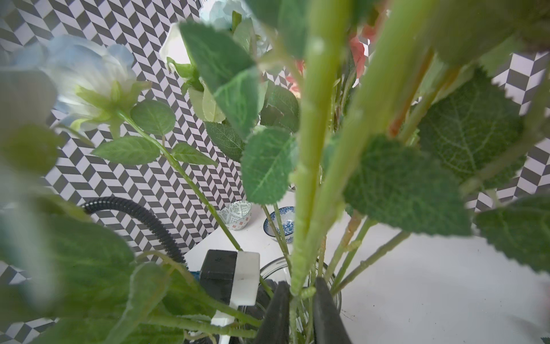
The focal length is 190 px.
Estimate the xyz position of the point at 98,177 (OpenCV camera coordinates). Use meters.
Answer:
(-0.427, 0.003, 0.445)

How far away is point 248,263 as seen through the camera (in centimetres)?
15.8

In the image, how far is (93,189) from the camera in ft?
1.449

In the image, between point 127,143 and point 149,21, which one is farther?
point 149,21

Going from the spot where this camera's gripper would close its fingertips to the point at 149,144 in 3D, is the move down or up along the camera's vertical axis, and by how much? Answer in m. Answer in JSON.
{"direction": "up", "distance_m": 0.079}

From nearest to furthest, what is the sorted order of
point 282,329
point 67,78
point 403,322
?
point 282,329 < point 67,78 < point 403,322

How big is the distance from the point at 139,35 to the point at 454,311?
2.857 feet

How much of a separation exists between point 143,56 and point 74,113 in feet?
1.505

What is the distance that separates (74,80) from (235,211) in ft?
1.769

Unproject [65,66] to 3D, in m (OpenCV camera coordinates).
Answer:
(-0.165, -0.078, 0.147)

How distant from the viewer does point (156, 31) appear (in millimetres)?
520

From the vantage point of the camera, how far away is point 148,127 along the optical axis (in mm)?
188

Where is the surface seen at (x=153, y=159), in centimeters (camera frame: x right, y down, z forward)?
(-12.0, -1.4, 17.9)

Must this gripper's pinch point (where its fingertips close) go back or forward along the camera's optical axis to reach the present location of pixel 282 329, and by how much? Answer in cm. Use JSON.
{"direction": "back", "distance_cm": 2.9}

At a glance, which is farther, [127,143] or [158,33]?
[158,33]

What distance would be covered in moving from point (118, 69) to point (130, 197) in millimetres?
435

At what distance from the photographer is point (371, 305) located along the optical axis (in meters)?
0.355

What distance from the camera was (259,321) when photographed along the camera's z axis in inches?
2.71

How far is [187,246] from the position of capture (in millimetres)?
622

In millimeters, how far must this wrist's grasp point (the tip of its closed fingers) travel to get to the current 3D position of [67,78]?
213

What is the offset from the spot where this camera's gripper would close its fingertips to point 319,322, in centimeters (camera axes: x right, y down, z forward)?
(1.3, -0.3, -2.8)

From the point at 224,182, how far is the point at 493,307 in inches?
28.51

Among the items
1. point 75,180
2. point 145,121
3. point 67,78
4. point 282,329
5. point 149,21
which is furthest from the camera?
point 149,21

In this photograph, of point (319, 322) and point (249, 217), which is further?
point (249, 217)

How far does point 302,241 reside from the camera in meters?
0.075

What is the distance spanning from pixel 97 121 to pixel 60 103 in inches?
0.92

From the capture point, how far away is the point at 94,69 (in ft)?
0.510
